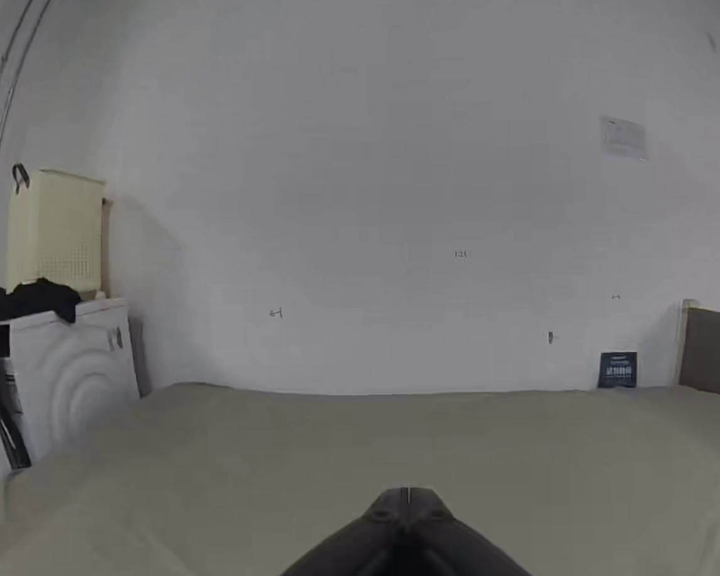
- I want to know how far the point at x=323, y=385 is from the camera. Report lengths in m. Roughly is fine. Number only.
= 1.23
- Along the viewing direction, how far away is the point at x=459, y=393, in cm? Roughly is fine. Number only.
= 110
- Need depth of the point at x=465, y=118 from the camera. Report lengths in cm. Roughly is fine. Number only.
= 115
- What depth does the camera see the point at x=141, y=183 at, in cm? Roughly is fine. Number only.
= 132
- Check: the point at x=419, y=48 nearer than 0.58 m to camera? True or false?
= false
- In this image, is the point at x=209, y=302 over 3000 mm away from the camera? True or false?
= false
